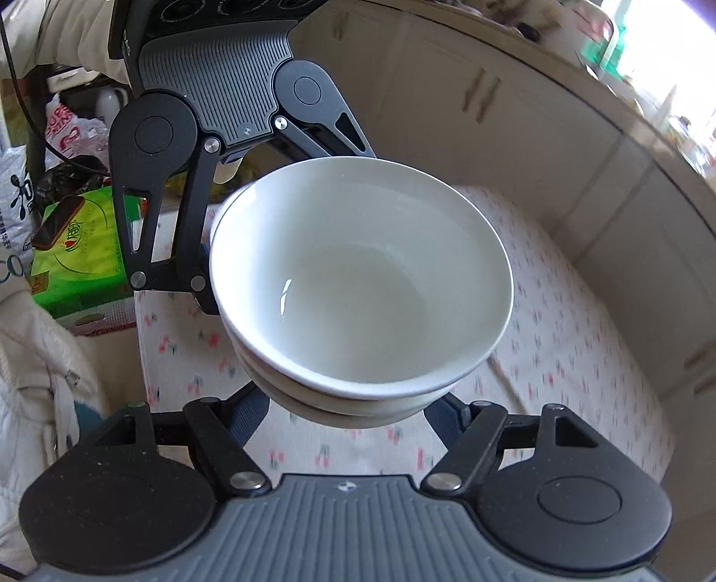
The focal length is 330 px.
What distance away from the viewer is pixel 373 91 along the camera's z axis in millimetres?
1036

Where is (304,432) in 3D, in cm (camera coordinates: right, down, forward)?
(-2.9, 8.7, 22.0)

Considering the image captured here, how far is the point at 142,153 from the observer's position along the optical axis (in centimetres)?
11.5

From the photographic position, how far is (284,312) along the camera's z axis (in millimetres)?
136

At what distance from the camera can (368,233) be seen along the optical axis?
0.14 metres

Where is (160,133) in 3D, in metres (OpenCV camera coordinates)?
(-0.084, -0.078, 0.118)

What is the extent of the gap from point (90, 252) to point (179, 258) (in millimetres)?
555

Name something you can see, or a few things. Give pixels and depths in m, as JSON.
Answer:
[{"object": "green box", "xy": [76, 264], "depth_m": 0.471}]

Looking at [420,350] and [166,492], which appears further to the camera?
[420,350]

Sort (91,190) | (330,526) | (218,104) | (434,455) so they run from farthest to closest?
(91,190), (434,455), (218,104), (330,526)

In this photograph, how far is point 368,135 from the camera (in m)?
1.15

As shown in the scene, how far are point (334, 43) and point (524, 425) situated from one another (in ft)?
5.23

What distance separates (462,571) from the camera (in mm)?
34

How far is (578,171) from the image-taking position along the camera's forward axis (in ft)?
1.76

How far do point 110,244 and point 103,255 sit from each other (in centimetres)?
3.0

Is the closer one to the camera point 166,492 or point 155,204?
point 166,492

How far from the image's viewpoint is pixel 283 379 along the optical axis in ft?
0.28

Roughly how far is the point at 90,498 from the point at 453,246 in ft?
0.47
